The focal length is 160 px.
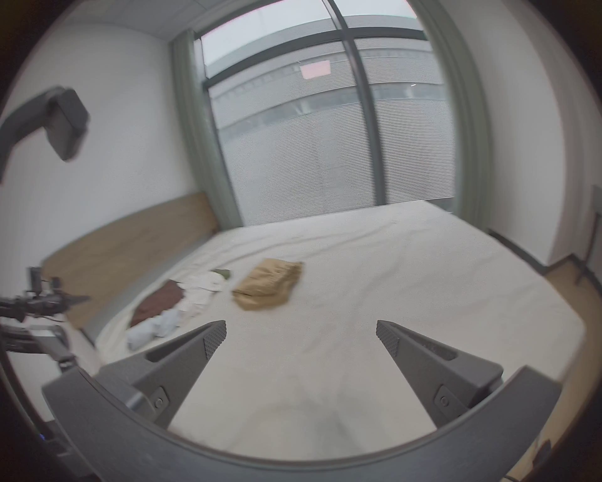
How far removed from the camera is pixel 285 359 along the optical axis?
13.32 inches

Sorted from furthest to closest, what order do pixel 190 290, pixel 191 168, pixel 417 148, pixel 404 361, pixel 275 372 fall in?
pixel 191 168
pixel 417 148
pixel 190 290
pixel 275 372
pixel 404 361

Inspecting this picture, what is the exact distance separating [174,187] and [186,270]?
804 millimetres

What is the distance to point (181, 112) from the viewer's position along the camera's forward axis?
3.585ft

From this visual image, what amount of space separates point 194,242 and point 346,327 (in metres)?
1.388

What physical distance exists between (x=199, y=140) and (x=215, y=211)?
0.713m

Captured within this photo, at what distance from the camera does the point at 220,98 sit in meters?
1.191

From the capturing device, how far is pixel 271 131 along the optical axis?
1.277m

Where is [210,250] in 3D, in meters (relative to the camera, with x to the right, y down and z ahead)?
(-0.680, 0.069, 1.135)

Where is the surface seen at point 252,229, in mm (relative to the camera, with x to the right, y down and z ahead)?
(-421, -105, 1405)

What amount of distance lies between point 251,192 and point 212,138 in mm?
647

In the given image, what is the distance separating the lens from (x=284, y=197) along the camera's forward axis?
149.6cm

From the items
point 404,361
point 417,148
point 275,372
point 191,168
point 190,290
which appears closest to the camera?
point 404,361

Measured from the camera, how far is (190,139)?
121.6 centimetres

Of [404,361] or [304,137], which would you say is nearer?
[404,361]

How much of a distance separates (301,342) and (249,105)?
1783mm

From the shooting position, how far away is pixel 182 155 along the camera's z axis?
124.6cm

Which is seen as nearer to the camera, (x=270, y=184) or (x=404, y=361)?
(x=404, y=361)

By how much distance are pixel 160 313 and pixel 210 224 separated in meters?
1.136

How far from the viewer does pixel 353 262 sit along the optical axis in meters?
0.639

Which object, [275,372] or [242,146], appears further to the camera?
[242,146]

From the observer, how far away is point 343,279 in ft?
1.846

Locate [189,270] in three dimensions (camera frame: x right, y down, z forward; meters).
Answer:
(-0.692, 0.182, 0.888)
